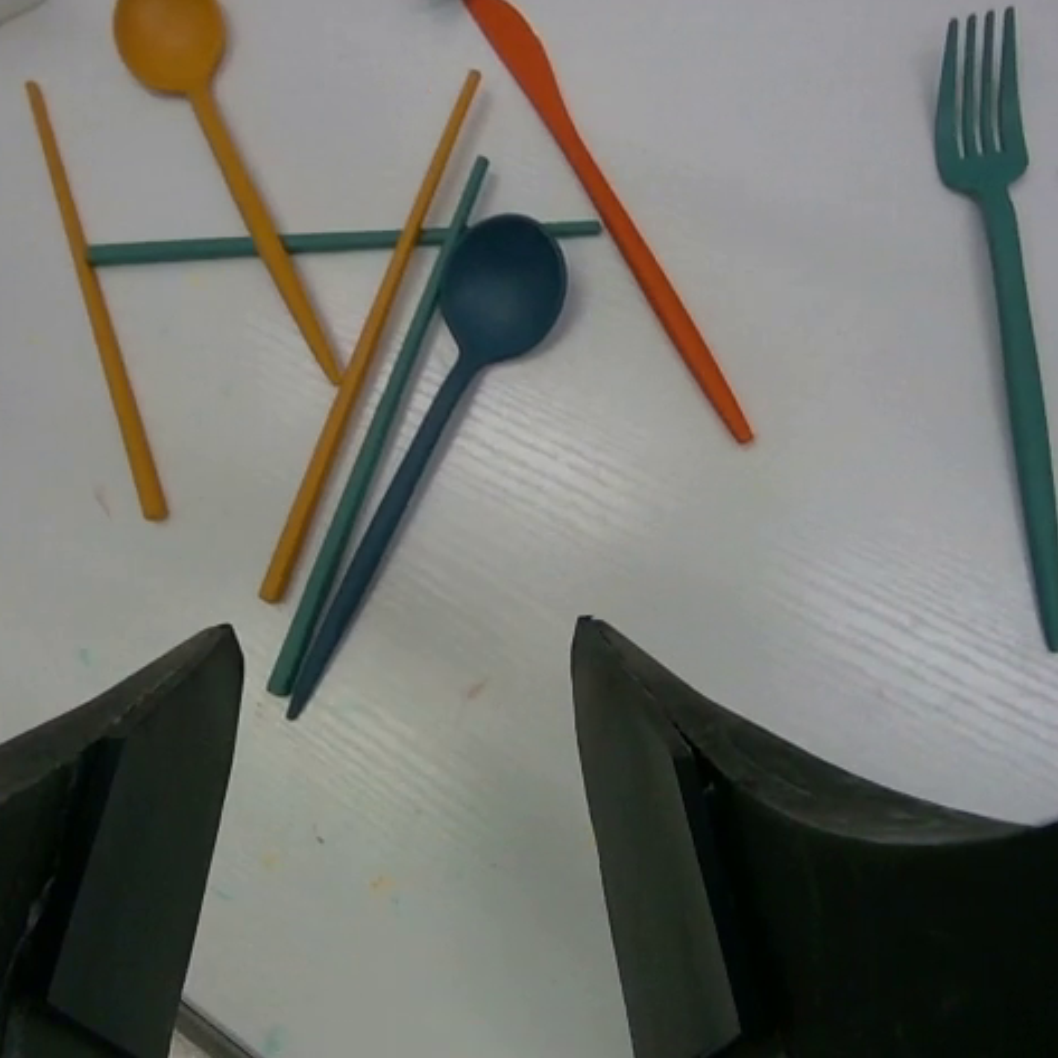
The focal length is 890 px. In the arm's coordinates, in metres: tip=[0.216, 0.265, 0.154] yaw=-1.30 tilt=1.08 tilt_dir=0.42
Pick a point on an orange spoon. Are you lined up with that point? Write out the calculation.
Orange spoon: at (220, 144)
Spot straight below the gripper: (532, 668)
Offset right in the image ≈ -0.101 m
Offset up in the image ≈ 0.184 m
Image right, in the arm's axes = (cos(yaw), sin(yaw)) = (cos(-1.30), sin(-1.30)) = (0.267, -0.964)
Image up, in the arm's axes = (-sin(yaw), cos(yaw)) = (0.964, 0.267)
Move = offset right × image right + offset up × image up = -0.101 × (0.267, -0.964) + 0.184 × (0.964, 0.267) = (0.150, 0.146) m
Target = tip + move = (0.216, 0.265) + (0.150, 0.146) = (0.366, 0.411) m
Length of the move = √(0.150² + 0.146²) = 0.209 m
Lined up (within 0.02 m)? 0.209 ≥ 0.02, so no
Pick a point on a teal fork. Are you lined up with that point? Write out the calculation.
Teal fork: at (1007, 300)
Spot straight below the gripper: (532, 668)
Offset right in the image ≈ 0.139 m
Offset up in the image ≈ 0.098 m
Image right, in the arm's axes = (cos(yaw), sin(yaw)) = (cos(-1.30), sin(-1.30)) = (0.267, -0.964)
Image up, in the arm's axes = (-sin(yaw), cos(yaw)) = (0.964, 0.267)
Move = offset right × image right + offset up × image up = 0.139 × (0.267, -0.964) + 0.098 × (0.964, 0.267) = (0.132, -0.108) m
Target = tip + move = (0.216, 0.265) + (0.132, -0.108) = (0.348, 0.157) m
Length of the move = √(0.132² + (-0.108)²) = 0.171 m
Lined up (within 0.02 m)? 0.171 ≥ 0.02, so no
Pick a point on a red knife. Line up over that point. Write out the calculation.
Red knife: at (618, 227)
Spot straight below the gripper: (532, 668)
Offset right in the image ≈ 0.034 m
Offset up in the image ≈ 0.136 m
Image right, in the arm's axes = (cos(yaw), sin(yaw)) = (cos(-1.30), sin(-1.30)) = (0.267, -0.964)
Image up, in the arm's axes = (-sin(yaw), cos(yaw)) = (0.964, 0.267)
Move = offset right × image right + offset up × image up = 0.034 × (0.267, -0.964) + 0.136 × (0.964, 0.267) = (0.140, 0.004) m
Target = tip + move = (0.216, 0.265) + (0.140, 0.004) = (0.356, 0.269) m
Length of the move = √(0.140² + 0.004²) = 0.140 m
Already lined up (within 0.02 m)? 0.140 ≥ 0.02, so no
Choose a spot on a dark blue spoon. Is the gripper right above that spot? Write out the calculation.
Dark blue spoon: at (452, 390)
Spot straight below the gripper: (532, 668)
Offset right in the image ≈ -0.020 m
Offset up in the image ≈ 0.088 m
Image right, in the arm's axes = (cos(yaw), sin(yaw)) = (cos(-1.30), sin(-1.30)) = (0.267, -0.964)
Image up, in the arm's axes = (-sin(yaw), cos(yaw)) = (0.964, 0.267)
Move = offset right × image right + offset up × image up = -0.020 × (0.267, -0.964) + 0.088 × (0.964, 0.267) = (0.079, 0.043) m
Target = tip + move = (0.216, 0.265) + (0.079, 0.043) = (0.295, 0.308) m
Length of the move = √(0.079² + 0.043²) = 0.090 m
Lined up (within 0.02 m)? 0.090 ≥ 0.02, so no
